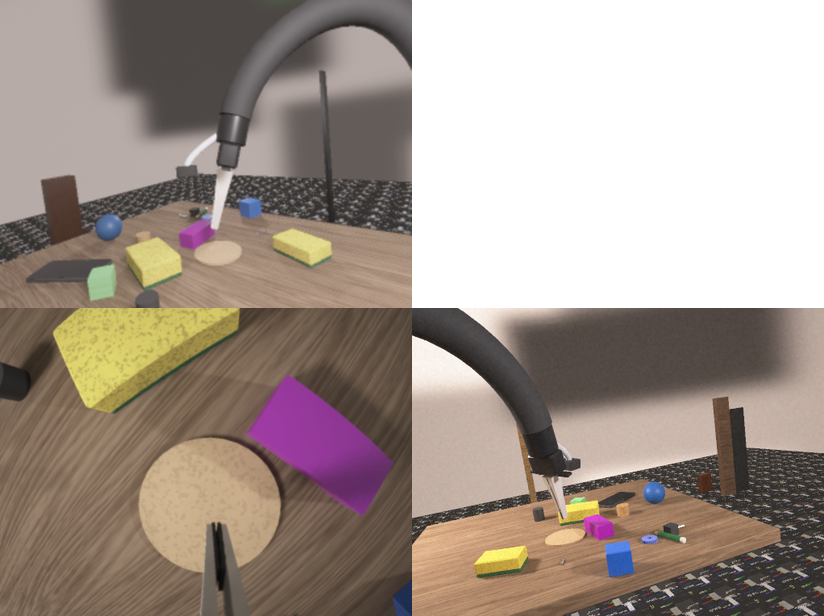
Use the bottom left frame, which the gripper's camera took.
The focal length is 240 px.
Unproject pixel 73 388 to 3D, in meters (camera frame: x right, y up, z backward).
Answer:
(-0.107, 0.058, -0.167)

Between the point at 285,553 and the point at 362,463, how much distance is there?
0.09 metres

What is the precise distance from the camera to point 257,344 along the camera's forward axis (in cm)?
15.3

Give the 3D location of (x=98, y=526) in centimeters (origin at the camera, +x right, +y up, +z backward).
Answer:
(-8.5, -5.3, -17.4)

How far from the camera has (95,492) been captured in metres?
0.17

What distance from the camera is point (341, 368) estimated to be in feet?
0.49

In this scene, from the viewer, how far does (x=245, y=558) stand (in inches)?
6.41

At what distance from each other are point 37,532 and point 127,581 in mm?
99

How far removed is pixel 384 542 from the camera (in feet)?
0.52

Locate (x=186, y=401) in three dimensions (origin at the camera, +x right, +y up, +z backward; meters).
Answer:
(-0.014, 0.041, -0.161)

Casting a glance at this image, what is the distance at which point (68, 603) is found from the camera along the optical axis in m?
0.19

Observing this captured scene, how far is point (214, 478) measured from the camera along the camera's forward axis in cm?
16.0

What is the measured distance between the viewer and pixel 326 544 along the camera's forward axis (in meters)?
0.16

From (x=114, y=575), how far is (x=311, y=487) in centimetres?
17.0

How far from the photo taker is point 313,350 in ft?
0.49
